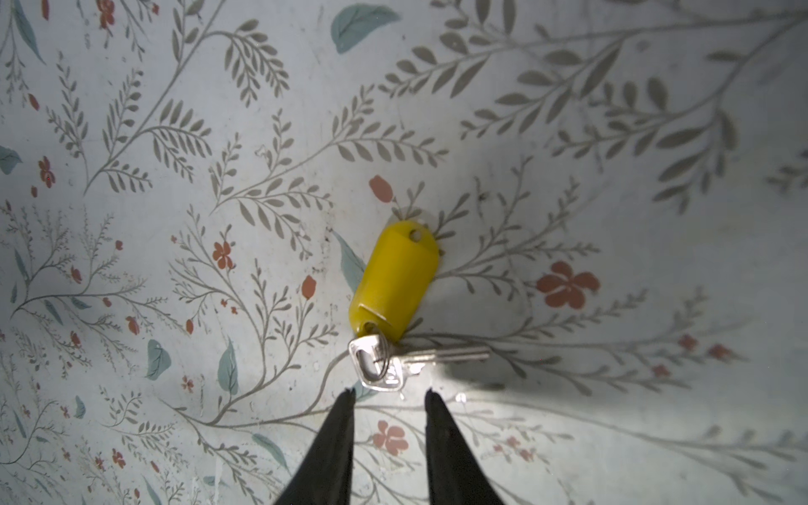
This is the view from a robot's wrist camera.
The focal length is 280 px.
wrist cam: the yellow-tagged key at (405, 258) above or below the jaws' center line, how far
Shift 4 cm up to line up.

Along the approach vector, what's the offset from the TCP to the yellow-tagged key at (405, 258)?
2 cm or so.

